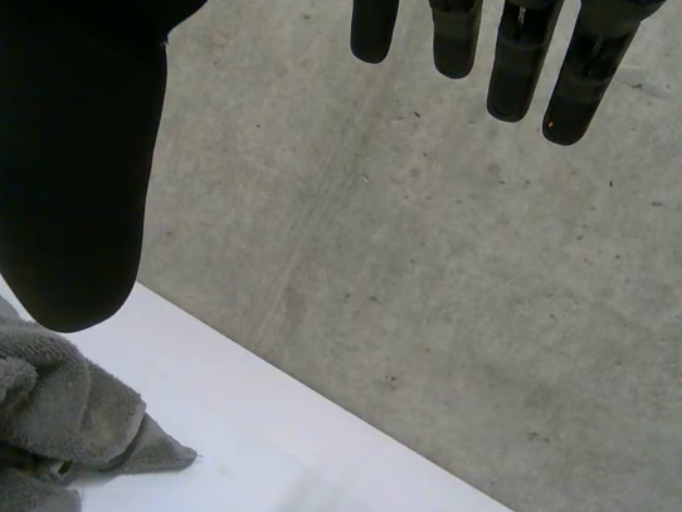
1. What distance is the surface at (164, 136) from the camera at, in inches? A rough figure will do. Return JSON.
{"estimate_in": 31}
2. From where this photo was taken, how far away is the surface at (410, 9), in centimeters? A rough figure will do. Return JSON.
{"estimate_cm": 66}
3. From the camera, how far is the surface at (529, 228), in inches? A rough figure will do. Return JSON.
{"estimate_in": 25}
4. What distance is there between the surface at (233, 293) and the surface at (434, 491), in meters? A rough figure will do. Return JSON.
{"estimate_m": 0.40}
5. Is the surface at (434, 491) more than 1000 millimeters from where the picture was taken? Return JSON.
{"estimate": false}
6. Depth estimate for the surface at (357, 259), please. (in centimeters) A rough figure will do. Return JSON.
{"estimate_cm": 71}
